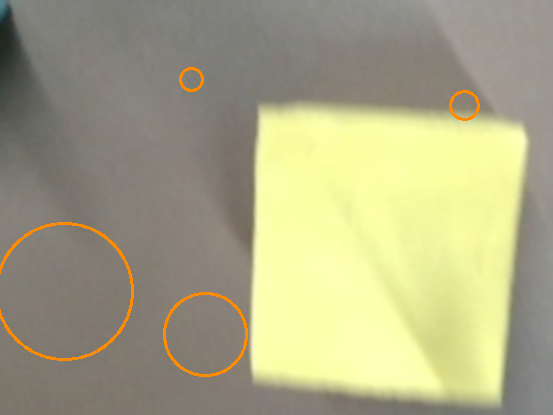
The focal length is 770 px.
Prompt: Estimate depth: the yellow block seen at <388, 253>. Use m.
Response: The z-distance from the camera to the yellow block seen at <388, 253> is 0.17 m.

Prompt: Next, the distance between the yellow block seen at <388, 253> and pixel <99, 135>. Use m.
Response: The yellow block seen at <388, 253> and pixel <99, 135> sit about 0.11 m from each other.

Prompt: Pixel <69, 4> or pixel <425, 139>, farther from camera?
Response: In this photo, of pixel <69, 4> and pixel <425, 139>, the more distant one is pixel <69, 4>.

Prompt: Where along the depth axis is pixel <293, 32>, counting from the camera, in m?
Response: Relative to the camera, pixel <293, 32> sits at a depth of 0.23 m.

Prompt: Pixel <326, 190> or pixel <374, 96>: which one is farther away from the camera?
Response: Depth comparison of pixel <326, 190> and pixel <374, 96>: the farther is pixel <374, 96>.

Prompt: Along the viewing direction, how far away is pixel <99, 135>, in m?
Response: The camera sees pixel <99, 135> at a depth of 0.24 m.

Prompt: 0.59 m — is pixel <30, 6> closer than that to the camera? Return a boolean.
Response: True

